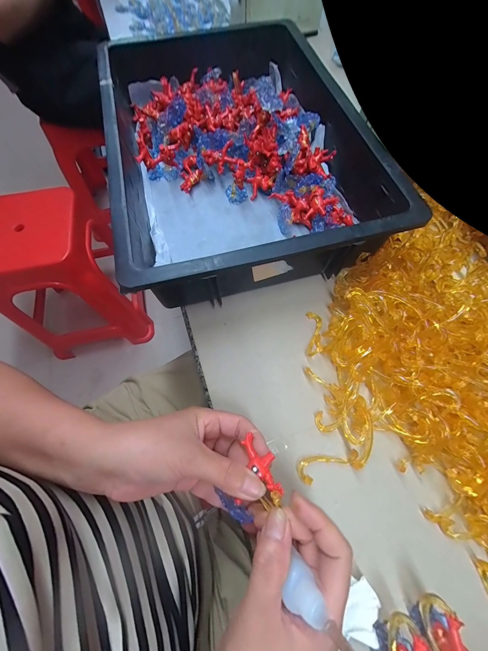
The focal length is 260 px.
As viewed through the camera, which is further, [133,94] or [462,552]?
[133,94]

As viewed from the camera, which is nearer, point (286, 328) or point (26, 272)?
point (286, 328)

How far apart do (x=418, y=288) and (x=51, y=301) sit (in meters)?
1.402

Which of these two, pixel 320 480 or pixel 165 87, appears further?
pixel 165 87

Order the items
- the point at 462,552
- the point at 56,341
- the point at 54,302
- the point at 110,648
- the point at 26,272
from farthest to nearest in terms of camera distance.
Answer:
1. the point at 54,302
2. the point at 56,341
3. the point at 26,272
4. the point at 462,552
5. the point at 110,648

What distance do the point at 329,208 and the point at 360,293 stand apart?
14.2cm

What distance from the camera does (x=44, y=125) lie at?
89.1 cm

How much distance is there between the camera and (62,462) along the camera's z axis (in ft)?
0.629

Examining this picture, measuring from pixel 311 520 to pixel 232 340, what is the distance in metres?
0.185

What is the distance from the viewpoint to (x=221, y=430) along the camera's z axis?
0.747ft

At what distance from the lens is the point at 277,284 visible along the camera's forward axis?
1.087 feet

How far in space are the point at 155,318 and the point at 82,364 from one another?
374 millimetres

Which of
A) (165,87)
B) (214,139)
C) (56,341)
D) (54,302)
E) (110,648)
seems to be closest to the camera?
(110,648)

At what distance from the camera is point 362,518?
23.8 cm

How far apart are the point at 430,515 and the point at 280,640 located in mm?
172

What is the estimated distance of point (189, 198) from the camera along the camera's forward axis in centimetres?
37.9

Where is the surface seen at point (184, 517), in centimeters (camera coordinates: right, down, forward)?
(-6.6, 21.3, 28.4)

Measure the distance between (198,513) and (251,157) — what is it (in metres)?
0.469

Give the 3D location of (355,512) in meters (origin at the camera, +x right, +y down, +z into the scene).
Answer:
(0.104, 0.174, 0.240)

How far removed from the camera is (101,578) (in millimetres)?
190

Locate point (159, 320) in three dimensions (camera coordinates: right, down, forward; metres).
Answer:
(-0.353, -0.020, 1.073)

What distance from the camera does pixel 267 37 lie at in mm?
441

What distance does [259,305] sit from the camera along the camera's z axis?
32.7 cm
